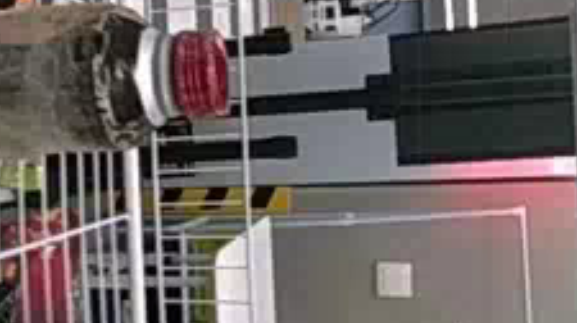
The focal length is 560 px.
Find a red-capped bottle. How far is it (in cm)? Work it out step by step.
Position in the image: (57, 78)
Endpoints: (65, 6), (84, 148)
Size in the image = √((84 − 65)² + (148 − 6)²) = 143 px
Real size ≈ 6.1 cm
Depth = focal length × real size ÷ size in the image = 560 × 6.1 ÷ 143 = 23.9 cm
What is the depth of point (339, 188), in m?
2.10
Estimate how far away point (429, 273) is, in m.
1.99
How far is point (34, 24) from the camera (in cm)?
23.3
